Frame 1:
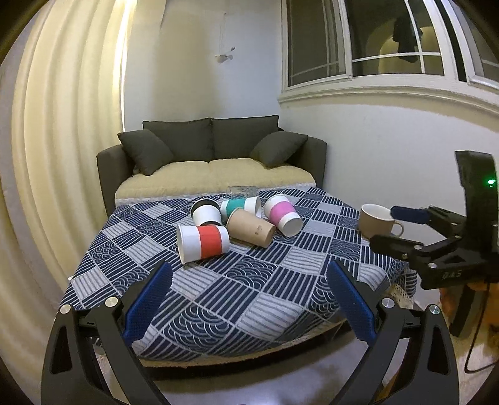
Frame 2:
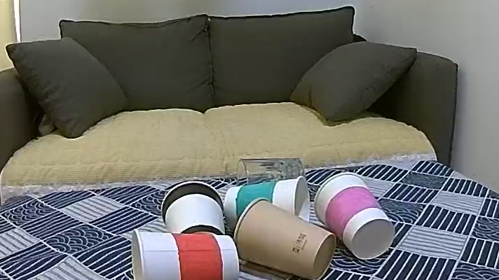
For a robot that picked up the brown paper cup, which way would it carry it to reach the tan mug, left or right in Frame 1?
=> right
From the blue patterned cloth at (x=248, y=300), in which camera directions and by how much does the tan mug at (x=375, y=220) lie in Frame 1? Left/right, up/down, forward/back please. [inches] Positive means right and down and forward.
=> 11.5, -4.4, 4.4
